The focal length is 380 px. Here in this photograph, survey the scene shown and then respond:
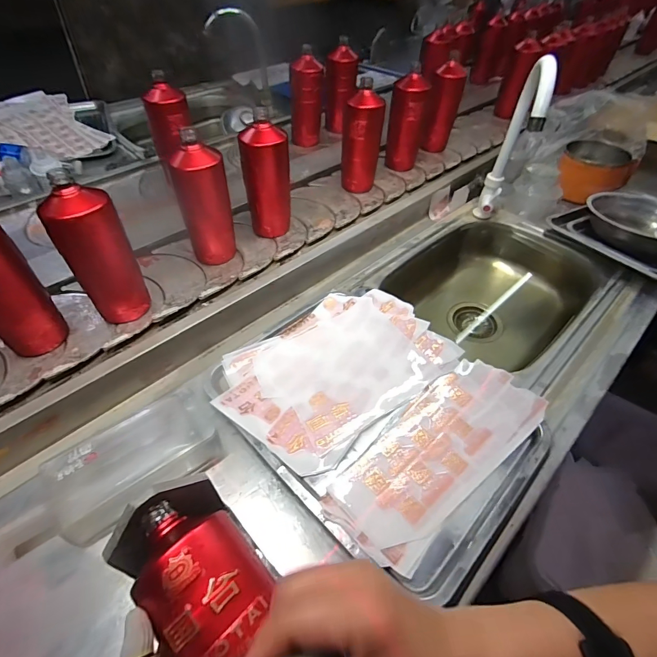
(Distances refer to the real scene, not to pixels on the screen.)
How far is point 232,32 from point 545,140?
116.4 cm

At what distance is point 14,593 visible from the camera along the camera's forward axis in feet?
1.23

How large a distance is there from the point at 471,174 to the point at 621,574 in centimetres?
107.8

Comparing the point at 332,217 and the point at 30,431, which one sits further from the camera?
the point at 332,217

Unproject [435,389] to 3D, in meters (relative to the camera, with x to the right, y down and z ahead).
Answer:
(0.147, 0.084, 0.528)

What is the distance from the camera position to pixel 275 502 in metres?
0.42

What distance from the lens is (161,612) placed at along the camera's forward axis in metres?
0.26

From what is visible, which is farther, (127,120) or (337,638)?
(127,120)

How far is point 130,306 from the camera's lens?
563 mm

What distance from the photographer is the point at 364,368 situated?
0.56 metres

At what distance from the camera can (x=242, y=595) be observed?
26.2 cm

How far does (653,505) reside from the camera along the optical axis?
44.25 inches

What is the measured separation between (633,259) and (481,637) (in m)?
0.72

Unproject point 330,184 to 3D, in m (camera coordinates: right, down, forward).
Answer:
(0.004, -0.340, 0.896)

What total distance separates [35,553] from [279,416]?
0.29 m

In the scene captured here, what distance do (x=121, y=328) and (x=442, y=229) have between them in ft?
2.10

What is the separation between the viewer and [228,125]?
3.673ft

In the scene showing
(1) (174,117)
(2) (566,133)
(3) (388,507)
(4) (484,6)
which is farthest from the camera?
(4) (484,6)

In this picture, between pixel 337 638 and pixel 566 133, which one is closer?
pixel 337 638

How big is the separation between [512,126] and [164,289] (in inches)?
27.64

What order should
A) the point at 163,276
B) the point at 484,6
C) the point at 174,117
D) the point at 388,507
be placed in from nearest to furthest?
1. the point at 388,507
2. the point at 163,276
3. the point at 174,117
4. the point at 484,6

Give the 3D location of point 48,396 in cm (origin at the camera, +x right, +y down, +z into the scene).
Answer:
(-36.8, 8.9, 49.3)

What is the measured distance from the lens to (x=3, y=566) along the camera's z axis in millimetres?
386
